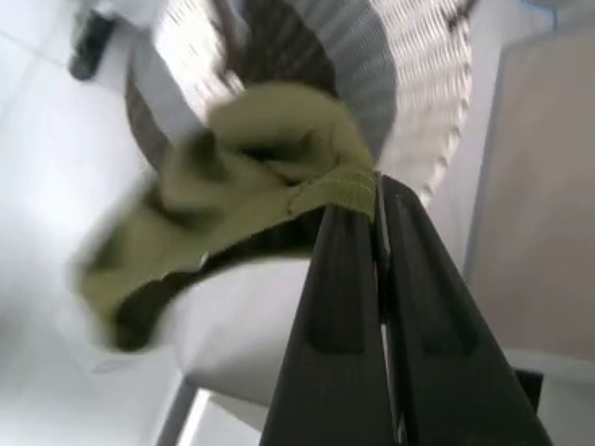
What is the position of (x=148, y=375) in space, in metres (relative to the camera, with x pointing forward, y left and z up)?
(0.882, 0.245, -0.250)

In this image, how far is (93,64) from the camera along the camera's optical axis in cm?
85.5

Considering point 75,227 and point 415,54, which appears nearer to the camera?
point 415,54

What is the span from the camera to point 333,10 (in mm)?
802

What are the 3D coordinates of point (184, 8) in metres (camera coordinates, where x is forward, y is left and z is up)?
(0.516, 0.112, 0.212)

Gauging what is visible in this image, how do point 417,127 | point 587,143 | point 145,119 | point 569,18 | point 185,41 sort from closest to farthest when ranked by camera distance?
1. point 185,41
2. point 417,127
3. point 145,119
4. point 587,143
5. point 569,18

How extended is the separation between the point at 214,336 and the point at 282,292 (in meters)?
0.152

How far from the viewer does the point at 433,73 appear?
0.676 meters

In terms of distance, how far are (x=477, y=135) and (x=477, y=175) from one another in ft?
0.351

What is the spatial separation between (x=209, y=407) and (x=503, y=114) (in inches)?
39.59

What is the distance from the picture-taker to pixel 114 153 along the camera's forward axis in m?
0.881

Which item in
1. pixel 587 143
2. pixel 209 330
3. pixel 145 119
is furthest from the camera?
pixel 587 143

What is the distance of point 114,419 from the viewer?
85.3 centimetres

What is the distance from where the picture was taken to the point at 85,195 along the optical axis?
33.73 inches

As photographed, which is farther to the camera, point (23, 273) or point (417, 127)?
point (23, 273)

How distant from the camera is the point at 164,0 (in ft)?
1.699

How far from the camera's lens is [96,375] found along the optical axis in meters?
0.845

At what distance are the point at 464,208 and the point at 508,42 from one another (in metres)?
0.512

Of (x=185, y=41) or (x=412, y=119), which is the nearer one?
(x=185, y=41)

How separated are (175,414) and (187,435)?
98 millimetres

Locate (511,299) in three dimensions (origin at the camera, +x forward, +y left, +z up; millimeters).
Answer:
(1101, -458, -163)

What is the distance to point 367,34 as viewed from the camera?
77.2 cm

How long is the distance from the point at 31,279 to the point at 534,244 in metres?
0.960
